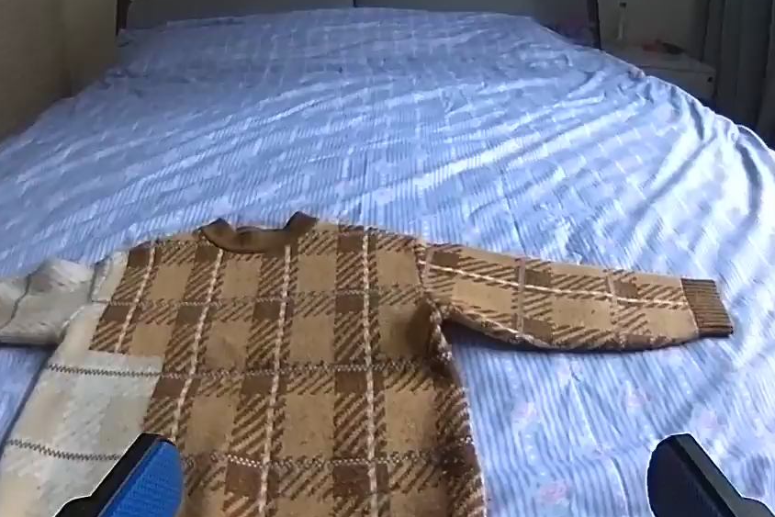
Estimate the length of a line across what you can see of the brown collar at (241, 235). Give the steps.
Physical size ≈ 12.0 cm
Edges: (206, 239), (308, 229)
Apparent size = √((308 - 206)² + (239 - 229)²) = 102 px
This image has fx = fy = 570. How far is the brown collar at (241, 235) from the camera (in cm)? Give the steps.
Depth = focal length × physical size / apparent size = 570 × 12.0 / 102 = 67.1 cm
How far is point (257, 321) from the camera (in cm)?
51.9
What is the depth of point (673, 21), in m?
2.302
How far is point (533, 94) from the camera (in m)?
1.203
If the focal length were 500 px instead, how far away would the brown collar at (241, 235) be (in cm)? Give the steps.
Depth = focal length × physical size / apparent size = 500 × 12.0 / 102 = 58.8 cm
